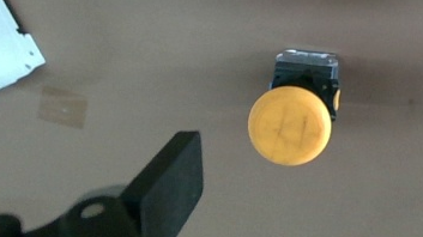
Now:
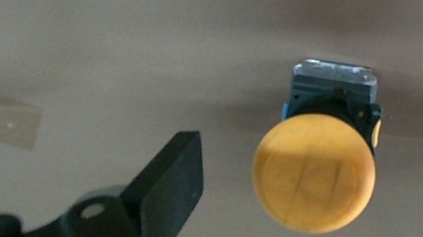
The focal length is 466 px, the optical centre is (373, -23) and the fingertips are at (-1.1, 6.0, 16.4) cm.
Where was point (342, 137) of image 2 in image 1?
[307, 100]
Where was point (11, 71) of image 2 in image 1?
[63, 70]
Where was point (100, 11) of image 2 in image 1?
[128, 20]
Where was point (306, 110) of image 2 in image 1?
[283, 84]
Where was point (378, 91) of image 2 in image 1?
[339, 70]
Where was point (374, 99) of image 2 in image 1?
[335, 76]
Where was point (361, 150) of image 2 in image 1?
[320, 107]
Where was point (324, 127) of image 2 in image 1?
[294, 94]
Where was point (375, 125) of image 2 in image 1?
[335, 94]
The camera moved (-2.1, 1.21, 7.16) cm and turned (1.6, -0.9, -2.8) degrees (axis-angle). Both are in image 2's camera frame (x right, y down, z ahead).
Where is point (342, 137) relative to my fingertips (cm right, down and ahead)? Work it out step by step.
In image 1: (307, 100)
Lens distortion: small
With the camera's turn undone = (307, 100) rotated by (-1.6, 0.9, 2.8) degrees = (308, 111)
Shift in x = 308 - 342 = -34 px
Pixels from centre = 308 - 373 = -65 px
Depth = (focal length * move right - pixels from centre * move ahead) / shift = (466 * (-2.1) - (-65) * 7.16) / (-34) = (-978.6 - (-465.4)) / (-34) = -513.2 / (-34) = 15.1 cm
Right of the camera = (x - centre x) * depth / focal length = (342 - 373) * 15.1 / 466 = -1.0 cm
Down from the camera = (y - centre y) * depth / focal length = (137 - (-23)) * 15.1 / 466 = 5.2 cm
From the fingertips = (right, down, depth) - fingertips = (-1.0, 5.2, 15.1) - (-1.1, 6.0, 16.4) = (0.1, -0.8, -1.3) cm
Between the fingers? yes
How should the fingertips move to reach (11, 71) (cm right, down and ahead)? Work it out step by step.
In image 1: (63, 70)
Lens distortion: small
With the camera's turn undone = (63, 70) rotated by (-1.6, 0.9, 2.8) degrees = (67, 68)
Shift in x = 67 - 11 = 56 px
Pixels from centre = 67 - 373 = -306 px
Depth = (focal length * move right - pixels from centre * move ahead) / shift = (466 * (-2.1) - (-306) * 7.16) / 56 = (-978.6 - (-2190.96)) / 56 = 1212.36 / 56 = 21.6 cm
Right of the camera: about -17.0 cm
Down from the camera: about 4.4 cm
From the fingertips = (right, down, depth) - fingertips = (-17.0, 4.4, 21.6) - (-1.1, 6.0, 16.4) = (-15.9, -1.6, 5.2) cm
Between the fingers? no
